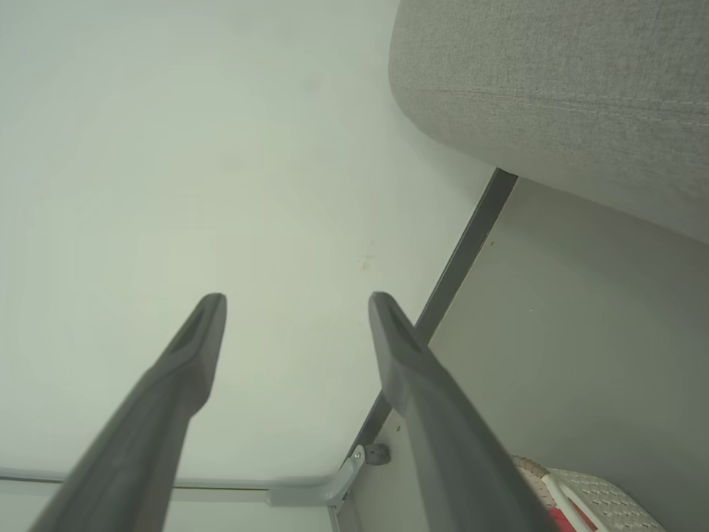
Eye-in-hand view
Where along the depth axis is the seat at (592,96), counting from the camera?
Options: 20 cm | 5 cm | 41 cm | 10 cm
20 cm
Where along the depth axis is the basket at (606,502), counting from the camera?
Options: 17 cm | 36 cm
36 cm
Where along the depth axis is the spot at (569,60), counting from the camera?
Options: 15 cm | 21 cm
21 cm
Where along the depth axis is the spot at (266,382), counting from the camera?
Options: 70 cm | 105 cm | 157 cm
70 cm
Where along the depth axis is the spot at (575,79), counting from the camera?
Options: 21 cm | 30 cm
21 cm
